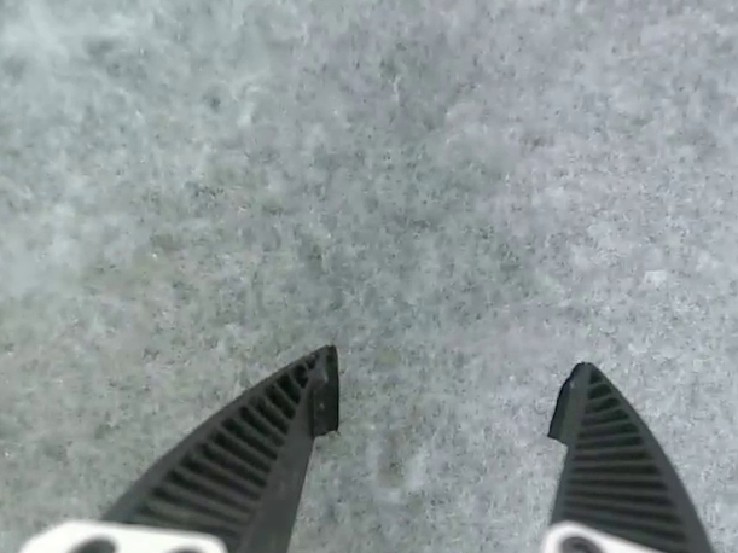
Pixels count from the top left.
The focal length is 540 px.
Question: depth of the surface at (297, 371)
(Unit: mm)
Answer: 120

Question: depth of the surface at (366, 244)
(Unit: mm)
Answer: 170

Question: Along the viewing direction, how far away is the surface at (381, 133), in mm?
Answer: 176

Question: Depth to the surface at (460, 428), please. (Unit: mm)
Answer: 169

